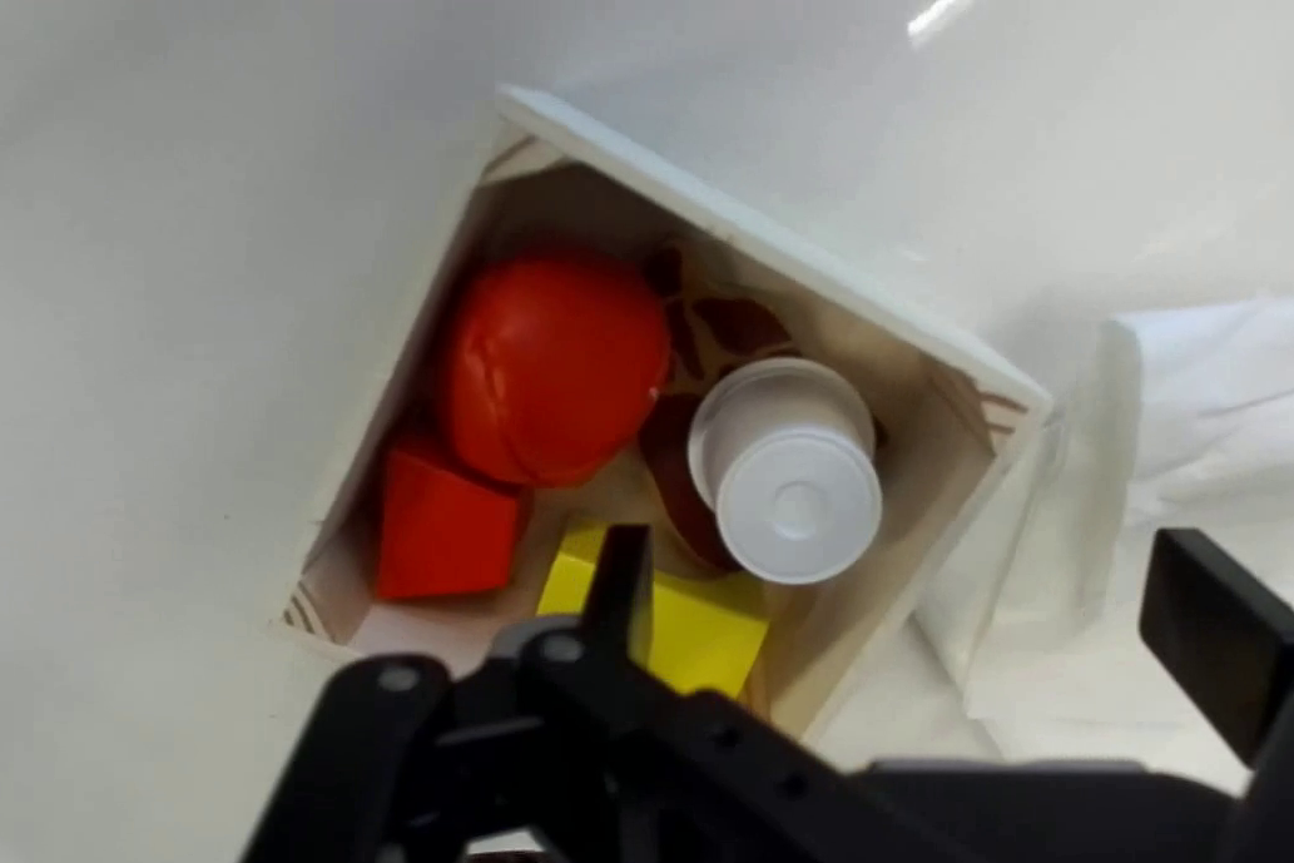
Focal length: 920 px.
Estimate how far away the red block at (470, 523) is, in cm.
21.7
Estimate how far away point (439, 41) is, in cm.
22.9
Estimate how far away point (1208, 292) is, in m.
0.260
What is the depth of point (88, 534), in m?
0.274
